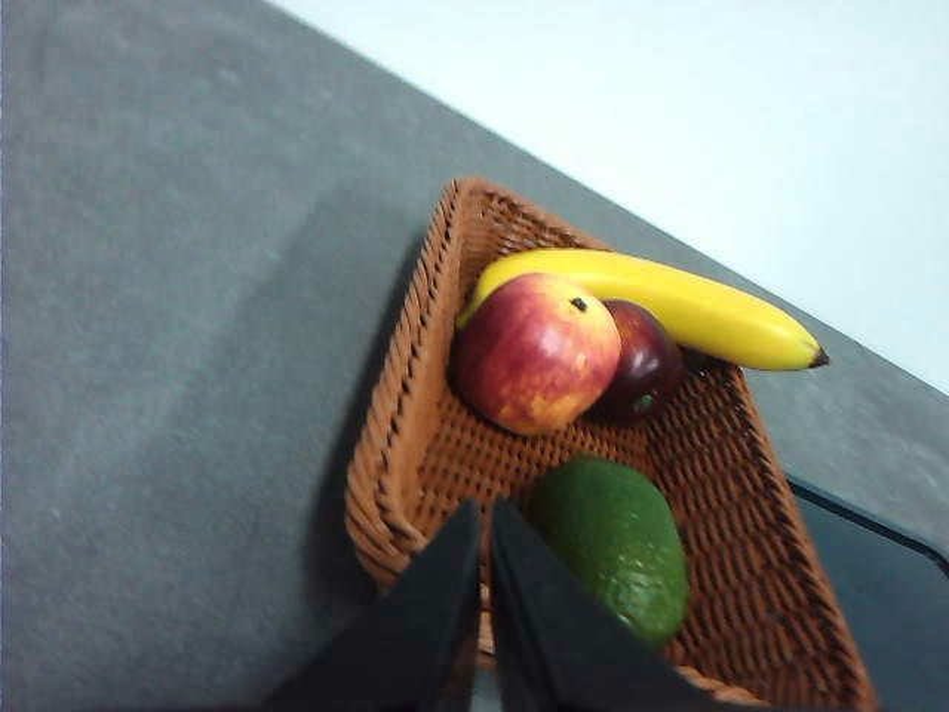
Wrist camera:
How far sideways, vertically and forward or back is the basket @ (762, 637) from the tool tip?
Right 10.7 cm, down 12.4 cm and forward 10.5 cm
What's the approach-axis offset to the avocado @ (598, 511) from the fingertips?
~10.0 cm
remaining fingertip advance to the red apple @ (647, 377)?
~21.4 cm
On which side, left or right, of the fingers is the red apple @ (647, 377)?
Right
Are the gripper and the avocado @ (598, 511) aligned to within 4 cm? (Y/N)
N
